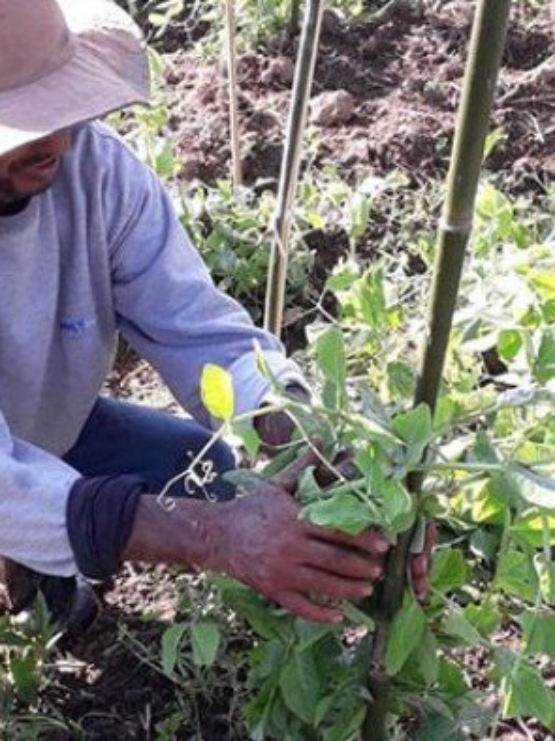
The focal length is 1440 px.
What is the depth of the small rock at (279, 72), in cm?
315.6
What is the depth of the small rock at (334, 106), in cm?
303.1
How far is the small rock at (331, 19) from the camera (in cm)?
327.9
